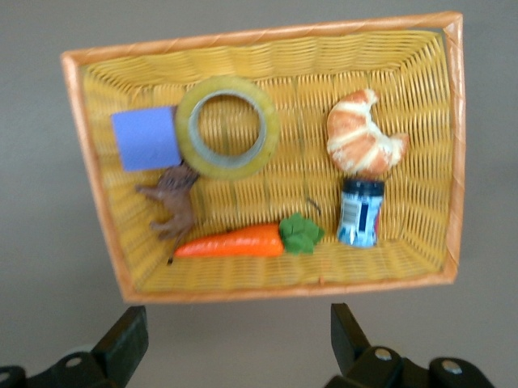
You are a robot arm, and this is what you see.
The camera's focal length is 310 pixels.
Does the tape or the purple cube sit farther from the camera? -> the tape
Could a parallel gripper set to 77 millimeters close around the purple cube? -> yep
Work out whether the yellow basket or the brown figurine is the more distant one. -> the brown figurine
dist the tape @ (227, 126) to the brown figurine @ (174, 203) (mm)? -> about 114 millimeters
